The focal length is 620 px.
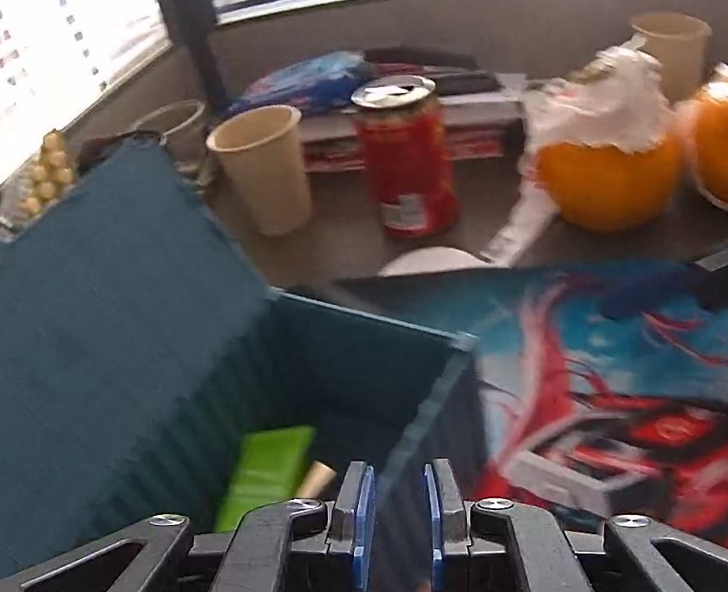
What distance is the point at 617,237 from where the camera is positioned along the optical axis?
439mm

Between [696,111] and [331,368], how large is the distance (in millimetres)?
325

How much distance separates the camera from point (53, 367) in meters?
0.237

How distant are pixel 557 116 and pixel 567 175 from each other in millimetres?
42

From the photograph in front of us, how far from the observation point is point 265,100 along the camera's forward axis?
0.618 metres

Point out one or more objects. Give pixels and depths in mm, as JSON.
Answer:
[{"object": "green pack", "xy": [270, 466], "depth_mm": 290}, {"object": "box", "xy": [437, 418], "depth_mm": 242}, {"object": "oranges", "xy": [607, 173], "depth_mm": 388}]

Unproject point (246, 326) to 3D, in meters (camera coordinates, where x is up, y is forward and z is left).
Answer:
(-0.015, 0.303, 0.058)

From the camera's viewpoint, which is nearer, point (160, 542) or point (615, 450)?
point (160, 542)

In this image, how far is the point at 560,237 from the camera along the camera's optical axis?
45.4cm

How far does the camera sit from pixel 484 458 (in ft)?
1.029

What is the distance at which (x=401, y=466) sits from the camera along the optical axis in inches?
8.89

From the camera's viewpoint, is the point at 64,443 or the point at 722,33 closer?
the point at 64,443

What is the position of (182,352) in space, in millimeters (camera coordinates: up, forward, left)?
(-26, 278, 84)

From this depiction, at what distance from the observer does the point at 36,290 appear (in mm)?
238

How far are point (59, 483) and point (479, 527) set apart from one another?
7.76 inches

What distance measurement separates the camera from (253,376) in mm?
310

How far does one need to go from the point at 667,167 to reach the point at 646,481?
0.724ft

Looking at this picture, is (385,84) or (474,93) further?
(474,93)
